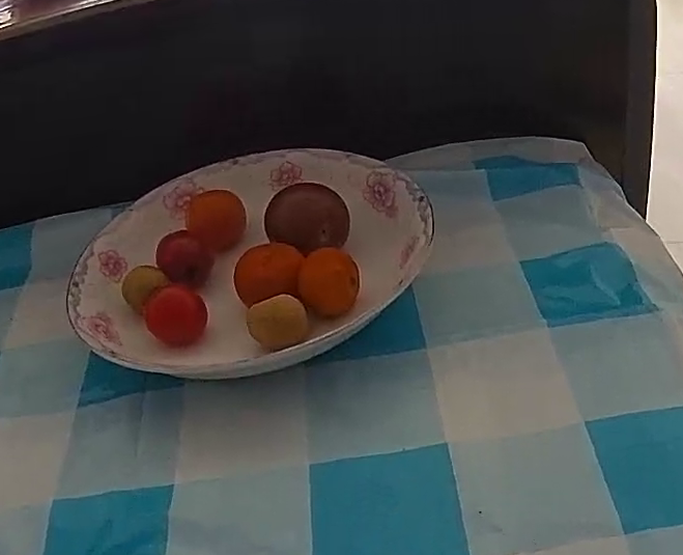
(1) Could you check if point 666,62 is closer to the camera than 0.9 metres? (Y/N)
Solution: N
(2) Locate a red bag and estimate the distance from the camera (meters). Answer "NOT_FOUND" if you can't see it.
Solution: NOT_FOUND
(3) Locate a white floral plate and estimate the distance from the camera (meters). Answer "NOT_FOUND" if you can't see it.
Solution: 399,217, 0.372 metres
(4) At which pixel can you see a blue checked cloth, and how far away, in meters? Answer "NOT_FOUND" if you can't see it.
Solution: 358,488, 0.273 metres
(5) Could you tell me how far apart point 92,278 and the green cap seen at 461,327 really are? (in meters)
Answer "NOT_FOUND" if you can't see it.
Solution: NOT_FOUND
